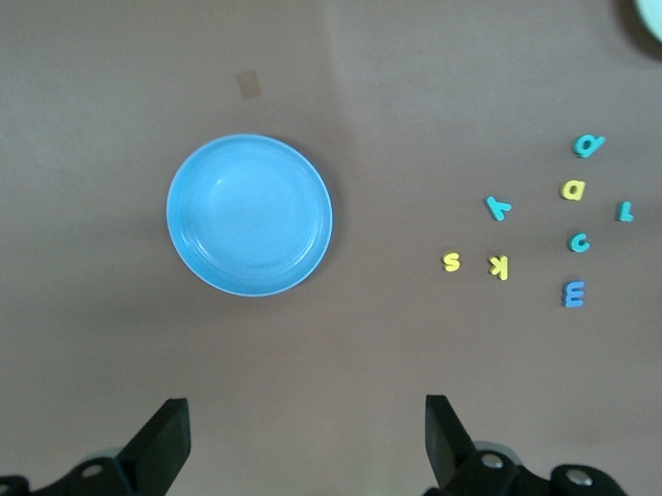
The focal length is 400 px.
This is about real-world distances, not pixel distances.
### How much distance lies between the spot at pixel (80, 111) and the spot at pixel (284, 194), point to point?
The distance is about 25.5cm.

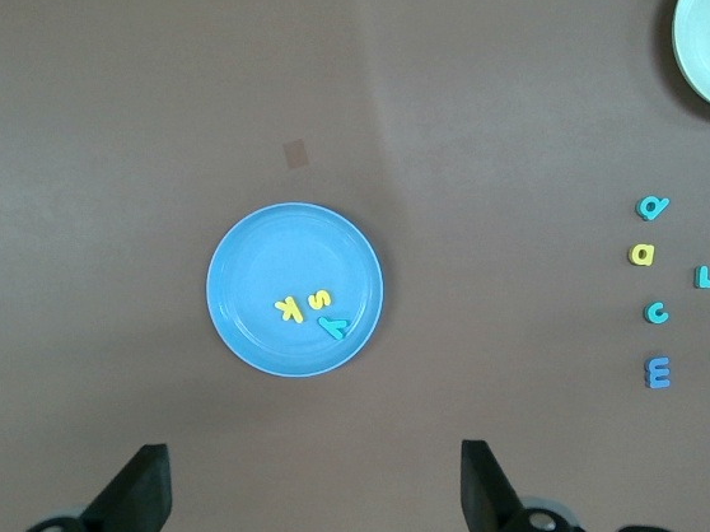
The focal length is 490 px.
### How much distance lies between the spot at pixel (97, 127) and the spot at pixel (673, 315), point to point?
The distance is about 70.6cm.

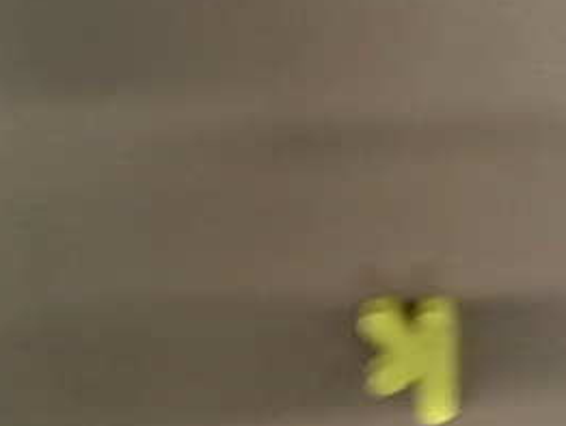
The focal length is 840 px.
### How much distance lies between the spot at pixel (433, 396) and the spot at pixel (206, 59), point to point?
The distance is about 10.1cm.

